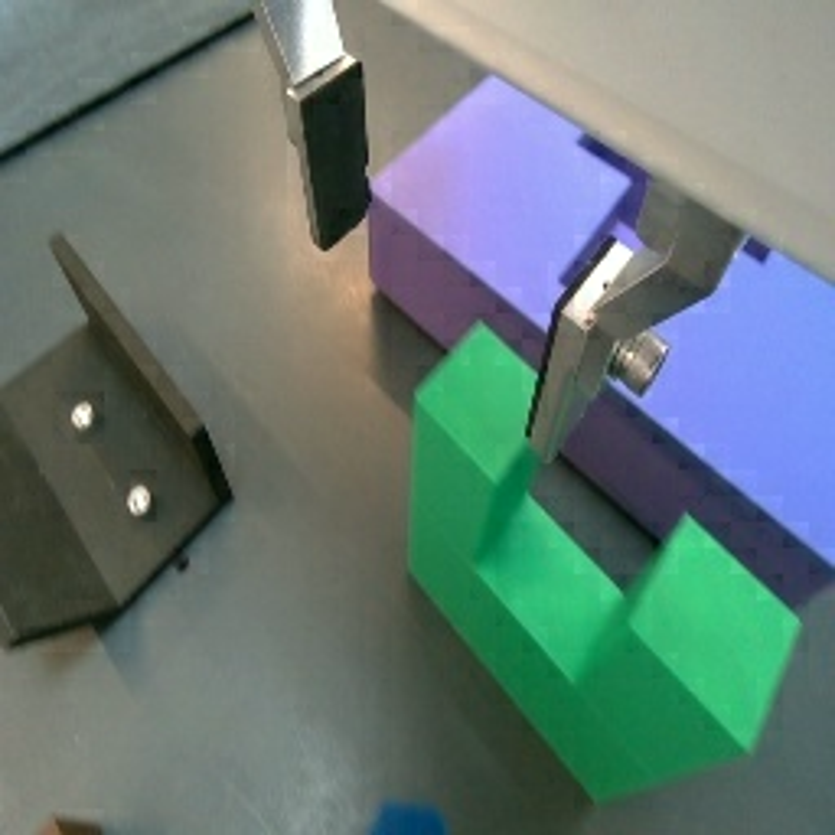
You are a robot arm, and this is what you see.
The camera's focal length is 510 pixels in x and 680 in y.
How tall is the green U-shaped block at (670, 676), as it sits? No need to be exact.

Approx. 4 in.

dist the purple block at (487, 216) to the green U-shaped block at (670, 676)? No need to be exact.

Approx. 7 in.

